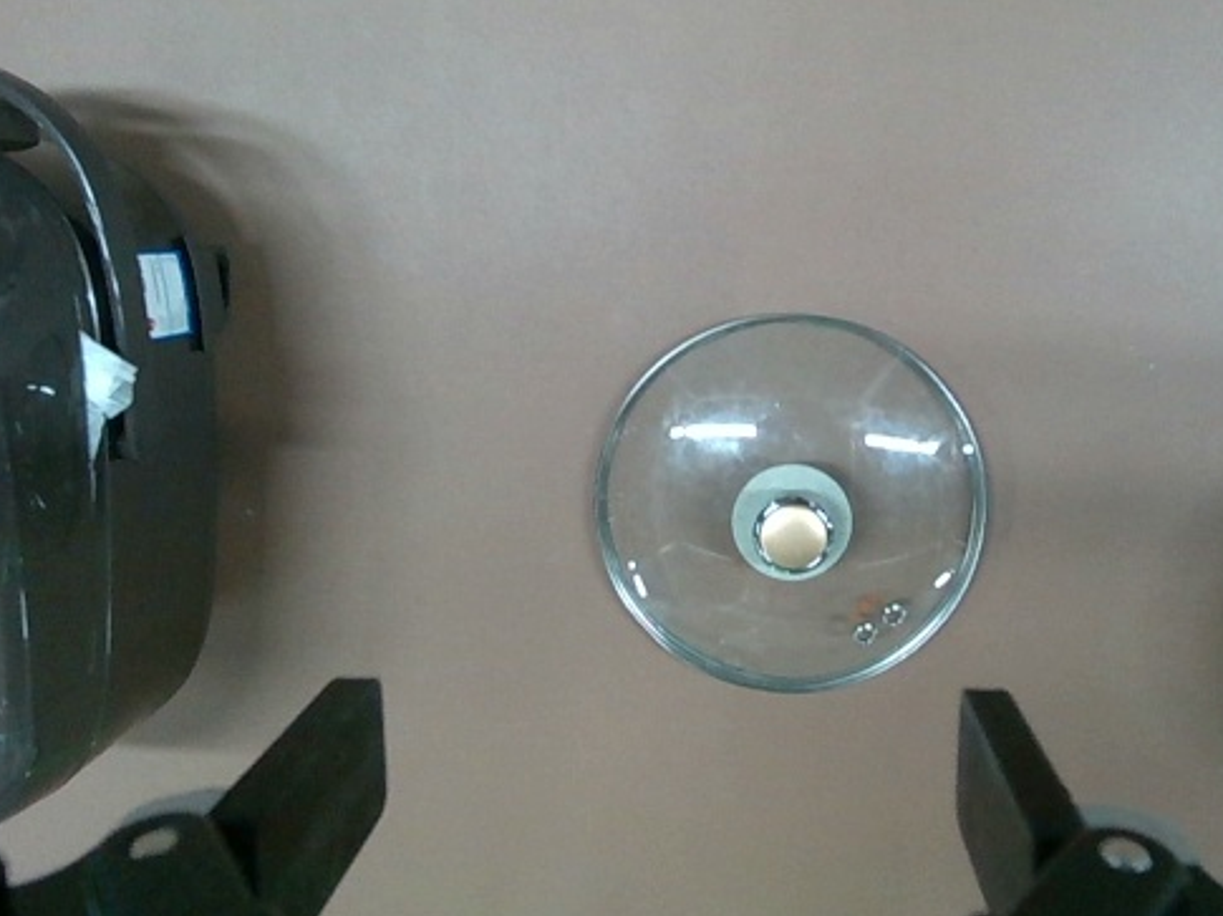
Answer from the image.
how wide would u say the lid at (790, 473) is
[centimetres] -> around 24.2 centimeters
